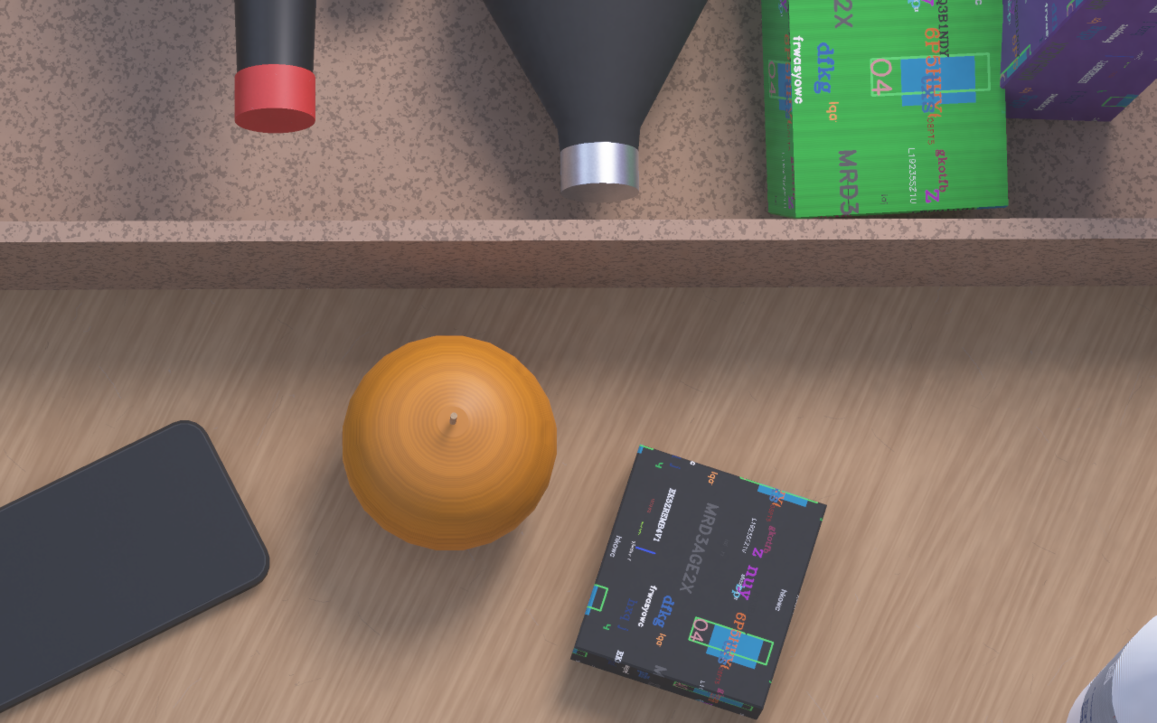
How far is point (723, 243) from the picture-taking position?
6.399 feet

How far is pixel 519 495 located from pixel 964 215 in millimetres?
224

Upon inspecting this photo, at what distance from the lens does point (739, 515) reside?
1.971 meters

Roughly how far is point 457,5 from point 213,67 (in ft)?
0.325

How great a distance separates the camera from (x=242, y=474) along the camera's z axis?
1.990 metres

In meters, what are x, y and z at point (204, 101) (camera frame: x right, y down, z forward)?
(-0.146, -0.102, 2.020)

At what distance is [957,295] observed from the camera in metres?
2.023

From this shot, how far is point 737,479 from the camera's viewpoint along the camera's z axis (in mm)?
1974

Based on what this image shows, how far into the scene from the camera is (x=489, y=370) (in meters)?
1.935

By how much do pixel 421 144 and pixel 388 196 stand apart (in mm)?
25

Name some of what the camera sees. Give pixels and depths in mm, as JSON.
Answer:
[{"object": "box", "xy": [699, 582], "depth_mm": 1964}]

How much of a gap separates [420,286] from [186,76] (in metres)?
0.124

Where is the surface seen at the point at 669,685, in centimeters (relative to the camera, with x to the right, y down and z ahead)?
(3.5, 12.3, 196.8)

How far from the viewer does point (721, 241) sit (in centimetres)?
194.8

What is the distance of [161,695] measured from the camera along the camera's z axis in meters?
1.969
